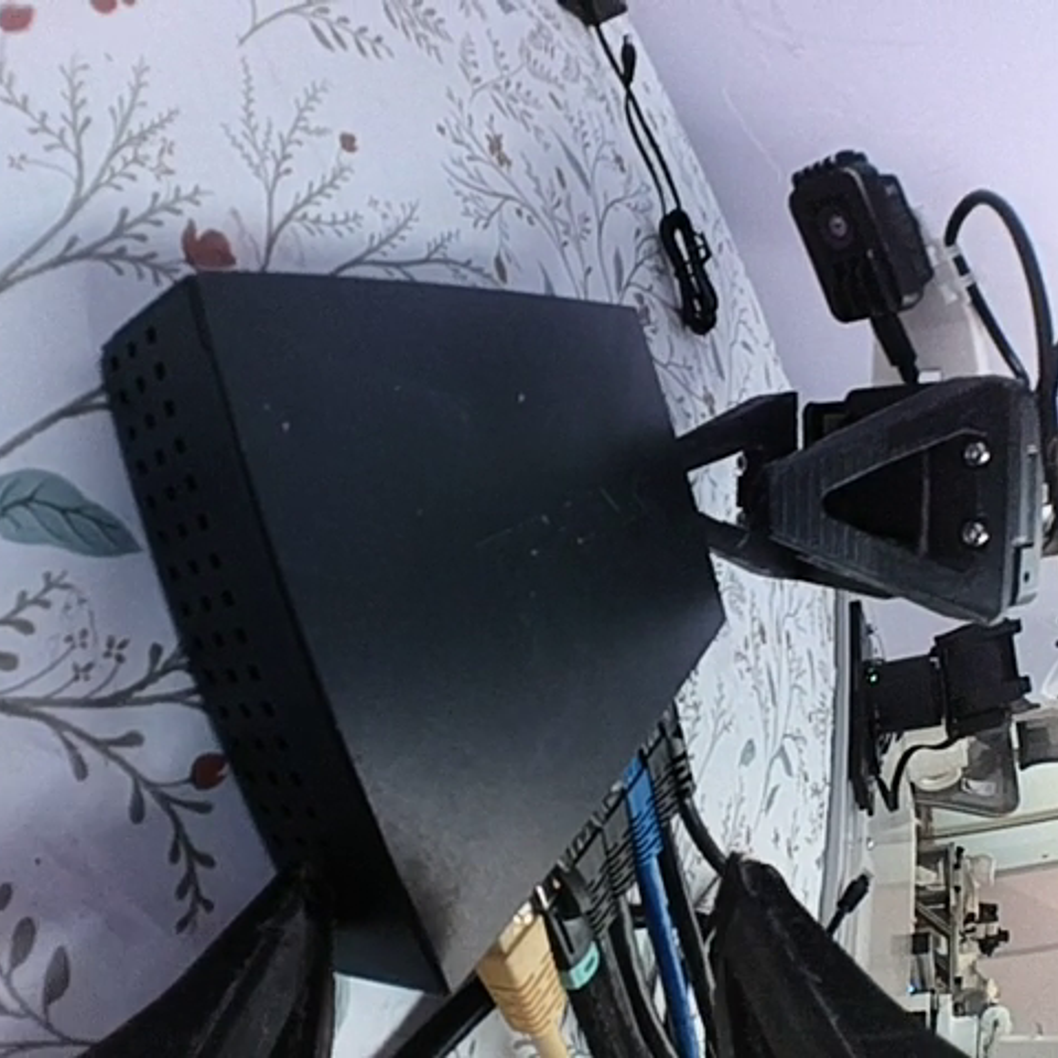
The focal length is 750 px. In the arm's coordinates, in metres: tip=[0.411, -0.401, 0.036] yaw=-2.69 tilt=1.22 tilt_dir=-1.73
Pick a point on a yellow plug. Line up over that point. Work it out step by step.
Yellow plug: pixel (519, 975)
Spot straight below the gripper: (479, 895)
Error right in the picture ≈ 0.026 m
Error up in the picture ≈ -0.017 m
Picture right, in the arm's axes = (cos(yaw), sin(yaw)) = (cos(-2.69), sin(-2.69)) = (-0.900, -0.436)
Picture up, in the arm's axes = (-sin(yaw), cos(yaw)) = (0.436, -0.900)
Move = error right · picture right + error up · picture up = 0.026 · (-0.900, -0.436) + (-0.017) · (0.436, -0.900) = (-0.031, 0.004) m
Goal = tip + move = (0.411, -0.401) + (-0.031, 0.004) = (0.380, -0.397) m
Length of the move = √((-0.031)² + 0.004²) = 0.031 m
Lined up already (within 0.02 m)? 0.031 ≥ 0.02, so no
